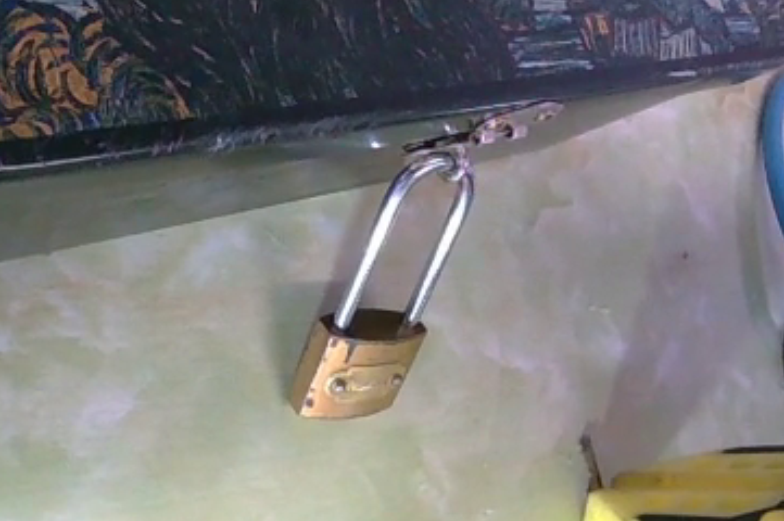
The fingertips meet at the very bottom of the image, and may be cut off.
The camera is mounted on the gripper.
Query: If the jaws kept going straight ahead, would they pass within 30 millimetres of the padlock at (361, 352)? Write 1 for yes and 0 for no.
Result: 0
Query: What's the z-distance of the padlock from the camera? Answer in millimetres.
Result: 204
